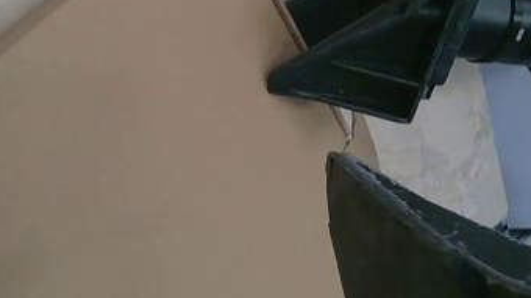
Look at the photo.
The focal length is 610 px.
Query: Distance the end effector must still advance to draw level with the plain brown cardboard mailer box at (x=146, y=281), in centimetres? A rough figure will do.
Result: 2 centimeters
